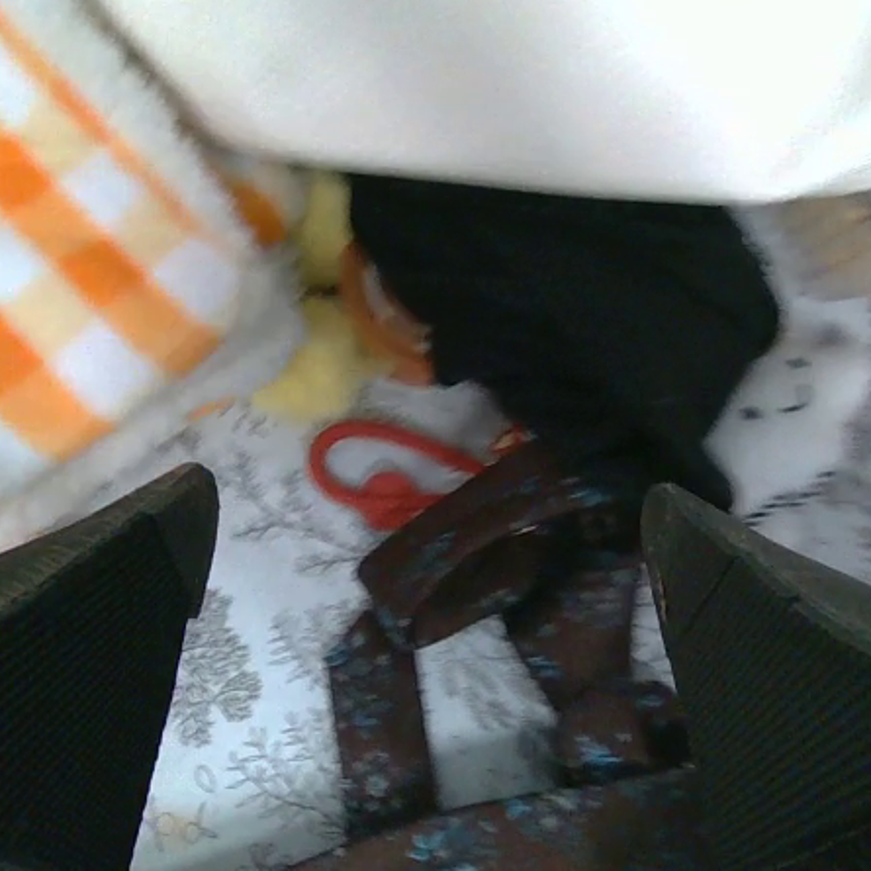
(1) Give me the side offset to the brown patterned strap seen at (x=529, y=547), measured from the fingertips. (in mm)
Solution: right by 36 mm
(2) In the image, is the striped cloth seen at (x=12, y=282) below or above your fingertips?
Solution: above
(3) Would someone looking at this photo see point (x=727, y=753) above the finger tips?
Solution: no
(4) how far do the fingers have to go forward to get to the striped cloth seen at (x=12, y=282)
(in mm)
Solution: around 68 mm
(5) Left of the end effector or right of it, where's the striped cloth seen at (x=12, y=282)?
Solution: left
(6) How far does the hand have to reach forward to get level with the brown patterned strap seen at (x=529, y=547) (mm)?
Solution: around 58 mm
